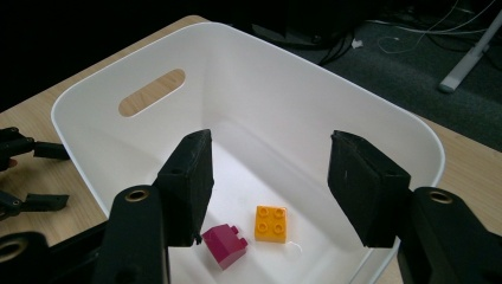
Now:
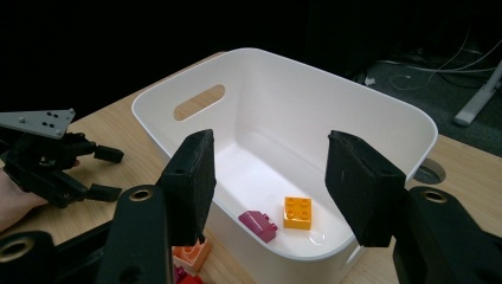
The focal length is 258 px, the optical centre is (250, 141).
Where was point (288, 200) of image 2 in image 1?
[260, 211]
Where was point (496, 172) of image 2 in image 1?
[490, 168]
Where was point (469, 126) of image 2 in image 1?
[453, 92]
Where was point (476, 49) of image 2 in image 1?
[469, 8]
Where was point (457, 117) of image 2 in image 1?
[443, 83]
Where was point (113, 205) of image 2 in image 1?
[61, 213]
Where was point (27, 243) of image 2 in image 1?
on the gripper
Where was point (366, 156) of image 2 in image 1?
on the gripper
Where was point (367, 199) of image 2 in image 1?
on the gripper
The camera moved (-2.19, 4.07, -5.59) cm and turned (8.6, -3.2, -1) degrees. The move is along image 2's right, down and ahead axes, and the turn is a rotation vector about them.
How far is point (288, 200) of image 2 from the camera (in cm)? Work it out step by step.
In image 1: (260, 211)
Lens distortion: small
With the camera's turn undone = (260, 211) rotated by (-8.6, 3.2, 1) degrees = (274, 255)
Parallax in y = 255 - 200 = 55 px
Pixels from centre = 255 - 141 = 114 px
Depth = (focal length × move down - pixels from centre × move ahead) / parallax = (258 × 4.07 - 114 × (-5.59)) / 55 = (1050.06 - (-637.26)) / 55 = 1687.32 / 55 = 30.7 cm
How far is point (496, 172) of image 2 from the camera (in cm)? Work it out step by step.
In image 1: (490, 168)
Lens distortion: small
With the camera's turn undone = (490, 168) rotated by (-8.6, 3.2, 1) degrees = (525, 216)
Parallax in y = 216 - 172 = 44 px
Pixels from centre = 216 - 141 = 75 px
Depth = (focal length × move down - pixels from centre × move ahead) / parallax = (258 × 4.07 - 75 × (-5.59)) / 44 = (1050.06 - (-419.25)) / 44 = 1469.31 / 44 = 33.4 cm
